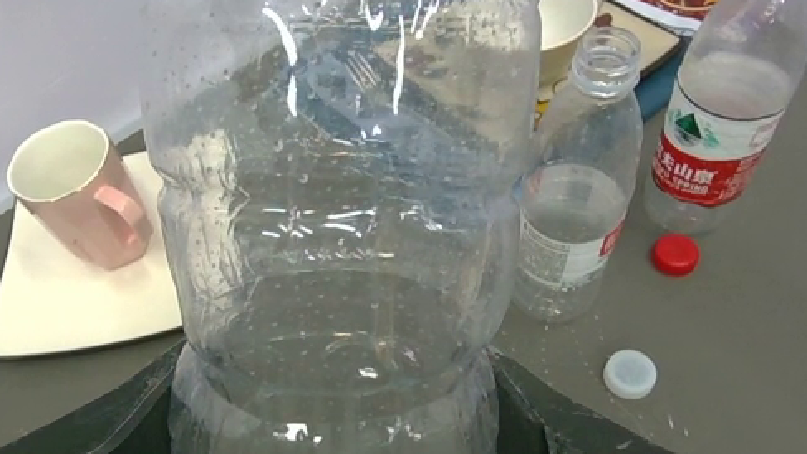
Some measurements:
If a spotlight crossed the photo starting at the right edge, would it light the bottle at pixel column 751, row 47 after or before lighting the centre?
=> Before.
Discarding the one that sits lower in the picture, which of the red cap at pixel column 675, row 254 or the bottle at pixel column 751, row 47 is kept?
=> The bottle.
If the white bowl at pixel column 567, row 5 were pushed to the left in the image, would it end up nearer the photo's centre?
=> Yes.
